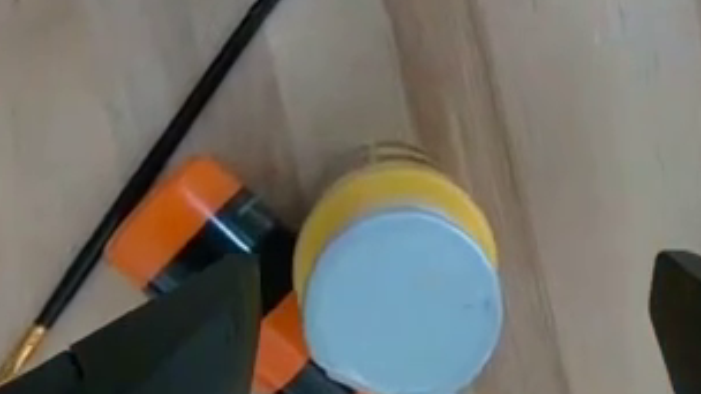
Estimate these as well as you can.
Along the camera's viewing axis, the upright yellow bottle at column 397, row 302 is 111 mm out.
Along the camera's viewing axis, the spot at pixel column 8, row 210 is 201 mm out.
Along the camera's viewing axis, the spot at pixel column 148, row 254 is 170 mm out.
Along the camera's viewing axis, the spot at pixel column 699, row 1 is 191 mm out.
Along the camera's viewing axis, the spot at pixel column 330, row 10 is 193 mm out.
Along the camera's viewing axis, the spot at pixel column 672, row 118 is 196 mm out.
